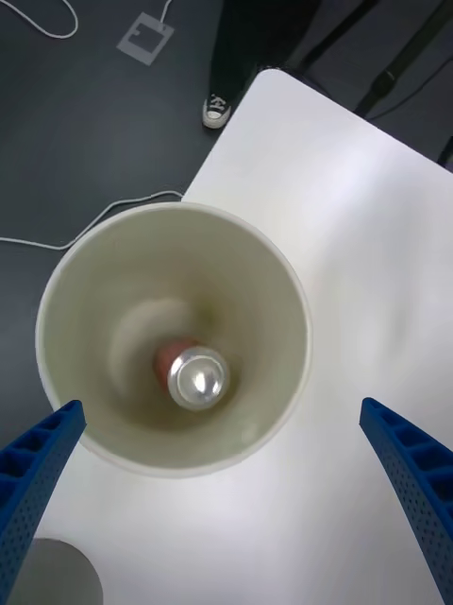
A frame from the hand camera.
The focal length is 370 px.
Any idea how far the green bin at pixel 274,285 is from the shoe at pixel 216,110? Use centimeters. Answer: About 134.0cm.
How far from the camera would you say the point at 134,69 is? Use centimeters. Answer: About 152.1cm.
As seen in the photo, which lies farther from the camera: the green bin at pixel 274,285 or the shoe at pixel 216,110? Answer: The shoe.
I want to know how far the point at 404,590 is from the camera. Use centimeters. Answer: About 49.8cm.
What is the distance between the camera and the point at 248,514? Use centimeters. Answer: About 47.8cm.
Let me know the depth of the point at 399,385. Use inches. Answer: About 22.4in.
